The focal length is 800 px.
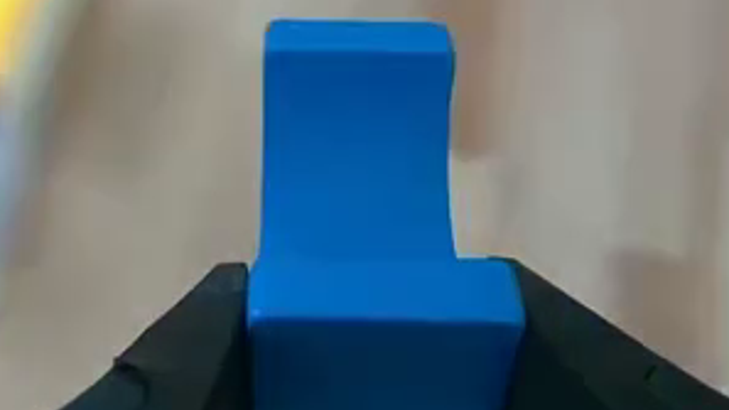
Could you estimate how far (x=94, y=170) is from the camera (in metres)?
0.243

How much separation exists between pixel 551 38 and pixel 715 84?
0.063m

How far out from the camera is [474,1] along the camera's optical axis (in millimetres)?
289

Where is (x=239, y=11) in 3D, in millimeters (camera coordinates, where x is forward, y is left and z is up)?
(269, 43, 67)

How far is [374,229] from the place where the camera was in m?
0.095

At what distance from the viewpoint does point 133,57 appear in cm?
25.7

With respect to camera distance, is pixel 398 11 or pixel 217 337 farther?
pixel 398 11

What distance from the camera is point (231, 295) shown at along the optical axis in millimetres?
92

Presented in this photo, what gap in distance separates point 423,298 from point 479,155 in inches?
7.46

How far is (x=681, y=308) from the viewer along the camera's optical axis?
27.1cm

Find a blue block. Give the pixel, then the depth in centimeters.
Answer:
(359, 185), 9.6 centimeters

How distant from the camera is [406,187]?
0.315 ft

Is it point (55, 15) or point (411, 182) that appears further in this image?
point (55, 15)

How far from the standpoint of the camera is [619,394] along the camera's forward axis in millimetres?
74

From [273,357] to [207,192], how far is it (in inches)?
6.65

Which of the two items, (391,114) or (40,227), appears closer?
(391,114)

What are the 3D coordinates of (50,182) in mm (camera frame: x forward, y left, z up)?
(240, 98, 7)

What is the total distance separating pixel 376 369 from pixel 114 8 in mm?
210
